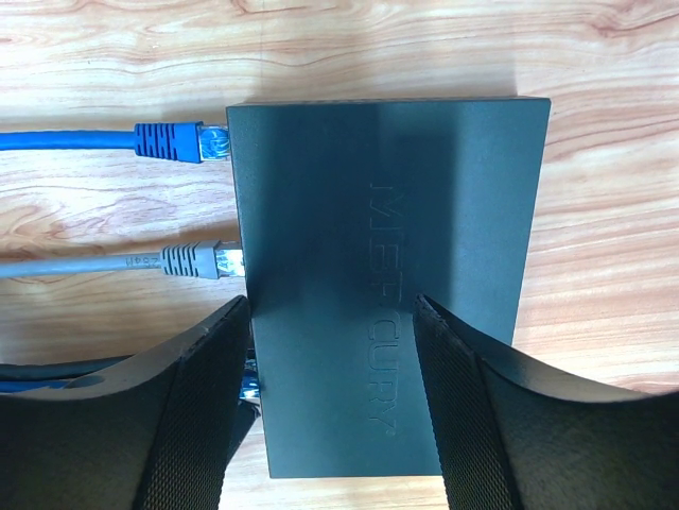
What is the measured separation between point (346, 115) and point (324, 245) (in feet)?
0.141

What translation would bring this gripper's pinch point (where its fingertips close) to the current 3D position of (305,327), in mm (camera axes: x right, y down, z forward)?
(-10, 7, 3)

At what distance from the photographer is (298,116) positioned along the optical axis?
12.5 centimetres

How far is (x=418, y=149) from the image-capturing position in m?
0.128

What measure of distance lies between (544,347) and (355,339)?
0.309 ft

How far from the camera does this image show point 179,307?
0.178 meters

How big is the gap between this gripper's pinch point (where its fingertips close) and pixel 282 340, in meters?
0.023

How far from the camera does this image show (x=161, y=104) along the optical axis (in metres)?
0.146

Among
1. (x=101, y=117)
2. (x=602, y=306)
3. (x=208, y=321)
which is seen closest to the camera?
(x=208, y=321)

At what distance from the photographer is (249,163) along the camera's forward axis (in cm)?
13.0

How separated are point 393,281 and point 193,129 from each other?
84 mm

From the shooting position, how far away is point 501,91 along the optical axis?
14.5cm

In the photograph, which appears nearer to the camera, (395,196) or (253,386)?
(395,196)

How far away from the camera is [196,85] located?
0.472ft

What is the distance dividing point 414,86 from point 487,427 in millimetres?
113

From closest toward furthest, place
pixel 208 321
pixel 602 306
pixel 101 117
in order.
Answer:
1. pixel 208 321
2. pixel 101 117
3. pixel 602 306

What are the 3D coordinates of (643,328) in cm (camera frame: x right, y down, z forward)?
(13.9, 3.4, 18.2)

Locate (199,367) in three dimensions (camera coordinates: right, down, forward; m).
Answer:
(-0.031, 0.026, 0.095)

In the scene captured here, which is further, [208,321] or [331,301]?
[331,301]

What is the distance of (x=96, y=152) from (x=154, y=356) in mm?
100

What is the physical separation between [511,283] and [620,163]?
64 mm

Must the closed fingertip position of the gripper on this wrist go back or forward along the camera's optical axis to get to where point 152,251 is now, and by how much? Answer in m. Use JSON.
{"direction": "forward", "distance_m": 0.019}

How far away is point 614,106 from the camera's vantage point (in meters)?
0.147

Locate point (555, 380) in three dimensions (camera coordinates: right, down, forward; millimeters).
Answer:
(41, 24, 75)

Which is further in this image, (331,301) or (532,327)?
(532,327)

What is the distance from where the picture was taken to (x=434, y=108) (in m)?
0.123

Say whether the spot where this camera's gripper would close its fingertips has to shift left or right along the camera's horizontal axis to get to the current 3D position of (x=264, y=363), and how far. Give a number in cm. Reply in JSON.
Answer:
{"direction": "left", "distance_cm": 2.6}
